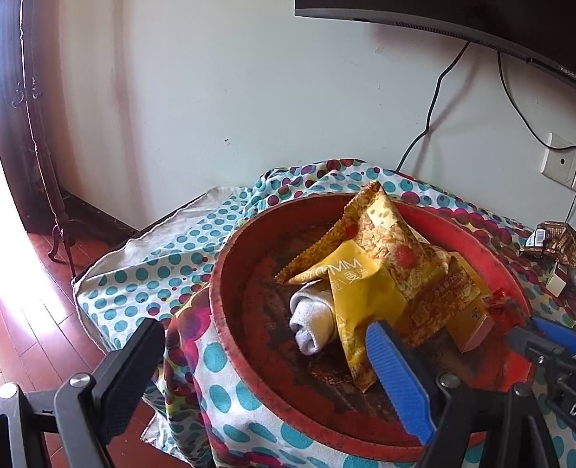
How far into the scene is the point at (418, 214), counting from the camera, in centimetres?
about 36.5 centimeters
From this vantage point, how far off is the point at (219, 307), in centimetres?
about 20.4 centimeters
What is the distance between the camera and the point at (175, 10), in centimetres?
about 58.5 centimeters
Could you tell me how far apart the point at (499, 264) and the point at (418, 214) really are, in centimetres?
about 13.4 centimeters
